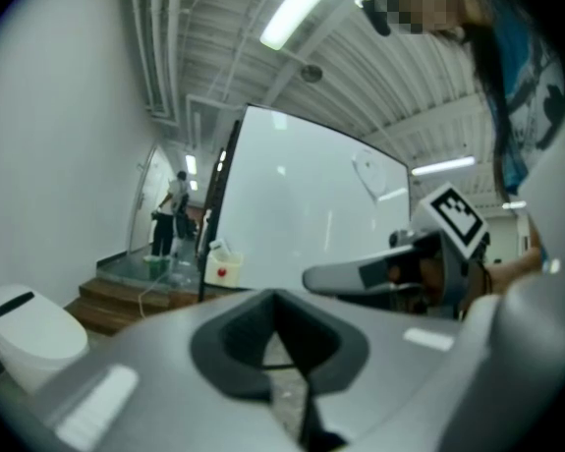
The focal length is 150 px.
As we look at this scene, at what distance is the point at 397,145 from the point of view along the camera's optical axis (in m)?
2.04

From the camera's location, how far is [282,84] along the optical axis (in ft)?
4.04

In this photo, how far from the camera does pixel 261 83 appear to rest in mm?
1347

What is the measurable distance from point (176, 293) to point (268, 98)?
2.54 meters

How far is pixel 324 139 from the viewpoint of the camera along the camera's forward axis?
0.71 m

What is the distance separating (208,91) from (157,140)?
4.933 ft

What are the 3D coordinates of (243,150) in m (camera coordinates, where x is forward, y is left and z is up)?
(0.606, 0.176, 0.341)

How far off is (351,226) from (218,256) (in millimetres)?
634

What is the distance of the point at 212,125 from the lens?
200.1cm

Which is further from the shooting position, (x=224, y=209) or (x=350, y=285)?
(x=224, y=209)

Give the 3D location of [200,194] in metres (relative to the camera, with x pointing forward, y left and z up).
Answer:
(4.110, 2.514, 0.970)

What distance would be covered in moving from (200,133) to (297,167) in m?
2.57

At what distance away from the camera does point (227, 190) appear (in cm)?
58.4

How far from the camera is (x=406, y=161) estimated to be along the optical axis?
232.0 centimetres

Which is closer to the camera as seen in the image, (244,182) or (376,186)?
(244,182)

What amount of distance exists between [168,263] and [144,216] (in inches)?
45.75

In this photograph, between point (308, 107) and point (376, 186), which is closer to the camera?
point (376, 186)

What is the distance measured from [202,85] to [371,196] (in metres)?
2.34

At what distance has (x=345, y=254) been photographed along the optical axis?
71.3 cm

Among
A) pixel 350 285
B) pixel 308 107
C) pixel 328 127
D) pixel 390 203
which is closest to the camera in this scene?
pixel 350 285

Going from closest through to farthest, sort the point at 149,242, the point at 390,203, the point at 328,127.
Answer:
the point at 328,127 → the point at 390,203 → the point at 149,242

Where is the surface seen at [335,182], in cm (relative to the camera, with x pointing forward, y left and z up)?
(71.5, -27.2, 22.0)

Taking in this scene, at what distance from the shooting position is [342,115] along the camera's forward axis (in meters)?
1.77
